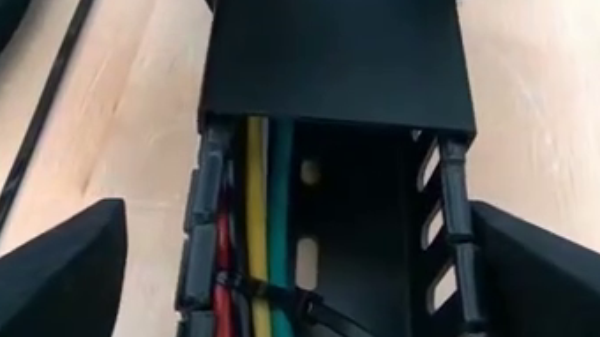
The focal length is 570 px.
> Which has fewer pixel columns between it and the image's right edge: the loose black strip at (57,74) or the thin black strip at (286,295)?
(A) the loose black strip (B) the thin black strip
(B)
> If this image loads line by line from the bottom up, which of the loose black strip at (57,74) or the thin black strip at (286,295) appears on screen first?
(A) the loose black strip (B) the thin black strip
(B)
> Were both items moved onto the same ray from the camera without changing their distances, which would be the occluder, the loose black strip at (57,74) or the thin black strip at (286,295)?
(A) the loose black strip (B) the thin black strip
(B)
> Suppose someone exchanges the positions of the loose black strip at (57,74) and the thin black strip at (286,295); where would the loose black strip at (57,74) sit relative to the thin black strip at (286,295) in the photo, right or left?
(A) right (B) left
(A)
